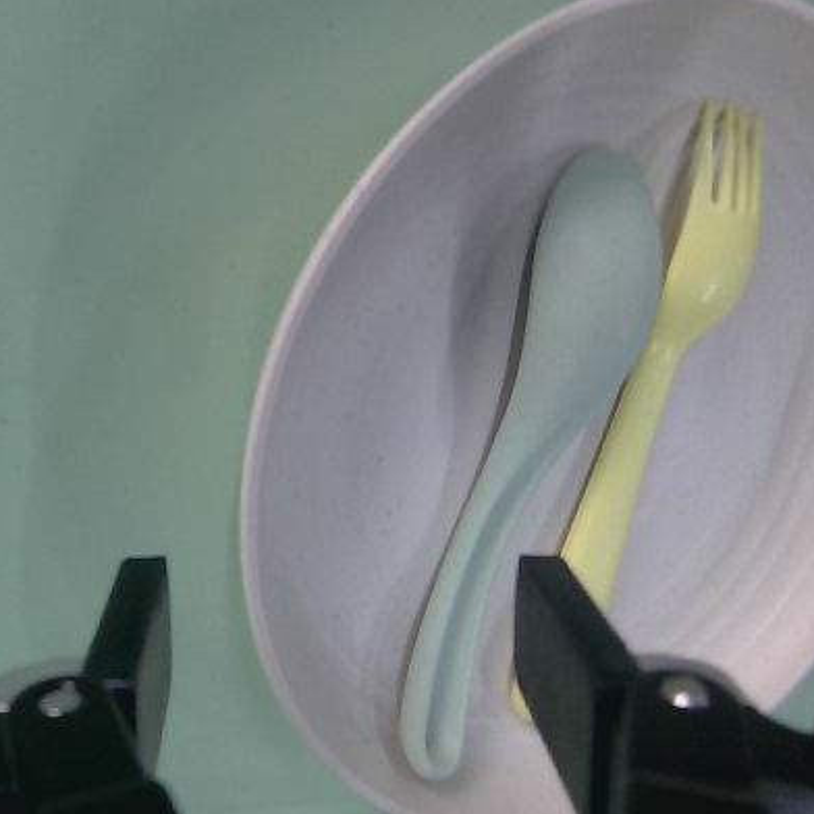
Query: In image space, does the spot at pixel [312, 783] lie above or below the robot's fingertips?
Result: below
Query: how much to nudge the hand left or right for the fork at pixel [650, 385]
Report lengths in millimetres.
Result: right by 76 millimetres
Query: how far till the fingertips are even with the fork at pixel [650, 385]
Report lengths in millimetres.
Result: 80 millimetres
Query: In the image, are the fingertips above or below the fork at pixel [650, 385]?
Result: below
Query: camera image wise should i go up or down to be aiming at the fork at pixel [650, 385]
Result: up
